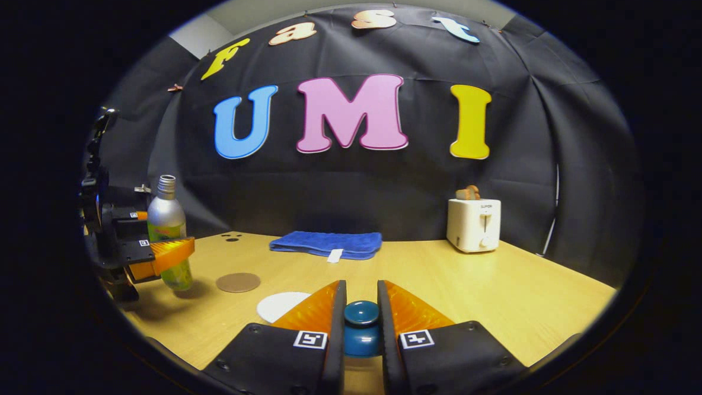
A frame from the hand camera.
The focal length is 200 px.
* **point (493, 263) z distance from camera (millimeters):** 360
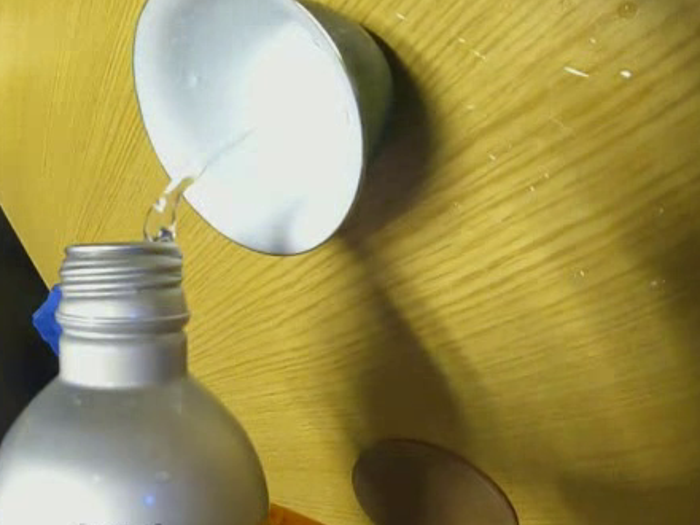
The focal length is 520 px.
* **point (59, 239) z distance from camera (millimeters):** 422
